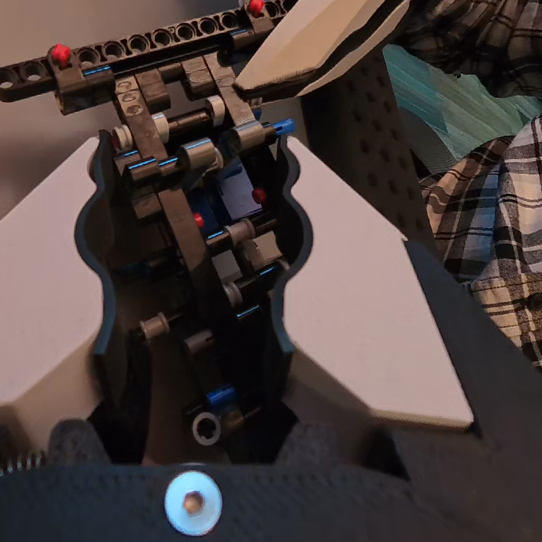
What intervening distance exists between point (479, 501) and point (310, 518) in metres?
0.02

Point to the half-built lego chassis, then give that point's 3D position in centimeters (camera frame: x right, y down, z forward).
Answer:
(201,209), at (-2.3, -2.0, 14.1)

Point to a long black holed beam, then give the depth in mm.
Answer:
(141, 45), 125 mm

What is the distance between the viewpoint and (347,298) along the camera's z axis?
0.08 m

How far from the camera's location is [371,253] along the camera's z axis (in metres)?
0.09

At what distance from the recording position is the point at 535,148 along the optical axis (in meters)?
0.34

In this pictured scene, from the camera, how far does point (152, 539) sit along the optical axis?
51 millimetres

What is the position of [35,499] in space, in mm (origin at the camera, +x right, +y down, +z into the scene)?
(-26, 24, 51)

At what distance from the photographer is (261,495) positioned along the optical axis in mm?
56

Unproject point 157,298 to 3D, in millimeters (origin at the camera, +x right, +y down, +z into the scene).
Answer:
(-44, 9, 168)

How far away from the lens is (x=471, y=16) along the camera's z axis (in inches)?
13.97

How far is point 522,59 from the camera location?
1.229 ft

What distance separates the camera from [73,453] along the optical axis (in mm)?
58
